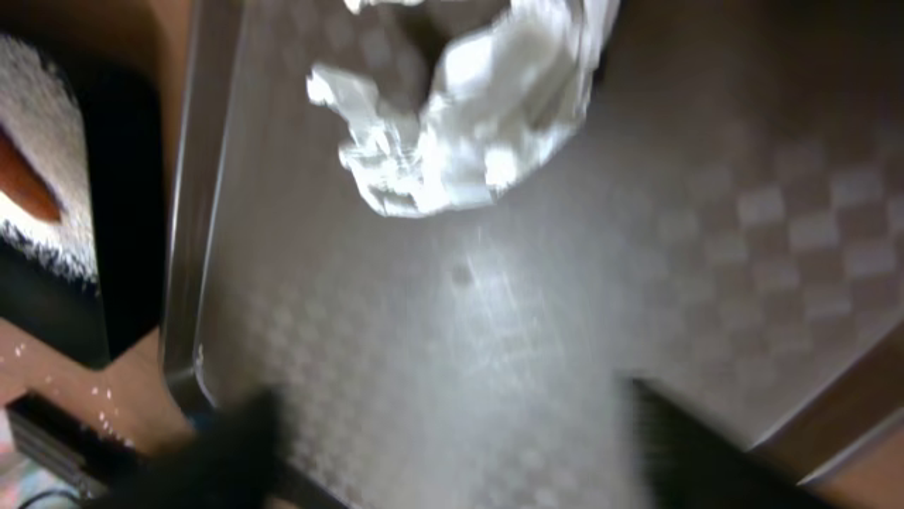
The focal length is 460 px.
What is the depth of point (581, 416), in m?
0.207
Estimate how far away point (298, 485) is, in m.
0.300
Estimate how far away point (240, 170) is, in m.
0.229
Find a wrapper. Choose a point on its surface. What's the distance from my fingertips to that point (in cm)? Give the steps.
Where the fingertips would meet: pixel (447, 421), depth ≈ 9.5 cm
Wrapper: pixel (434, 161), depth ≈ 12.9 cm
Forward = object depth − fingertip depth = 12.9 − 9.5 = 3.4 cm
Right of the fingertips ≈ -0.4 cm
Down from the fingertips ≈ -6.0 cm
Total distance = √(forward² + right² + down²) = √(3.4² + (-0.4)² + (-6.0)²) = 6.9 cm
